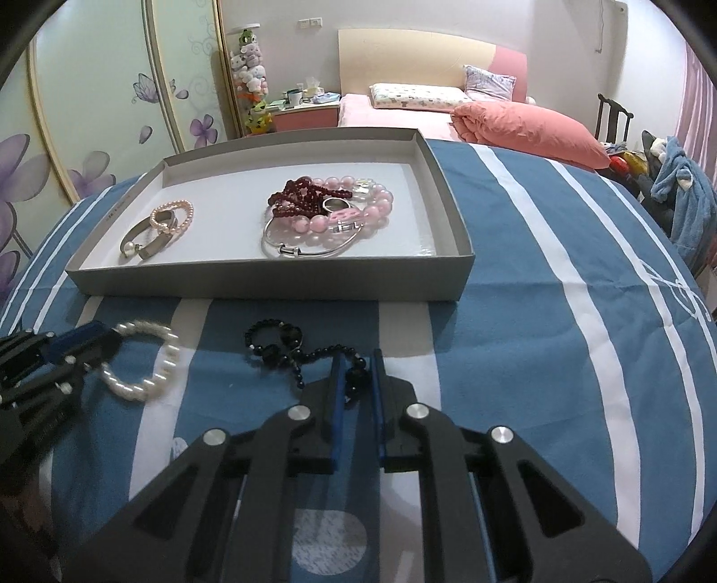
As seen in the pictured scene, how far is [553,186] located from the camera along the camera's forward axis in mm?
251

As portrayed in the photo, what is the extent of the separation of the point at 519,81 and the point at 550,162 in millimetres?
2084

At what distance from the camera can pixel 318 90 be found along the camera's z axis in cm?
158.9

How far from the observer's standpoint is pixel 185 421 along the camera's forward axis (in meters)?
0.109

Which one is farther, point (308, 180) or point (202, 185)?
point (202, 185)

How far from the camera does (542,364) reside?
0.122 m

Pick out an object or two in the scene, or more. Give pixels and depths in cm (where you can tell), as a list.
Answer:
- metal bangle (161, 224)
- black bead bracelet (287, 350)
- silver bangle (290, 252)
- bed (396, 119): 126.5 cm

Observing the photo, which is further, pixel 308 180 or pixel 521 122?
pixel 521 122

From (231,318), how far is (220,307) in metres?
0.012

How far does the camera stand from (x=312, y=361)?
0.428 feet

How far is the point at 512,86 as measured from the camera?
142.1 centimetres

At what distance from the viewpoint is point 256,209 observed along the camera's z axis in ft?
0.712

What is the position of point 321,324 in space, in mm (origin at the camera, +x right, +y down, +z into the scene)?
(-19, 17, 145)

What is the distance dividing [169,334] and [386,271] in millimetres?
135

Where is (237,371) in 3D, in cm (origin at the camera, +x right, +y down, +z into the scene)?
(-6.1, 4.0, 12.8)

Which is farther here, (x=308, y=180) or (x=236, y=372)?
(x=308, y=180)

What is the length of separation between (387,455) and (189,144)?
1827 millimetres

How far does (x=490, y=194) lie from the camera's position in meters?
0.228
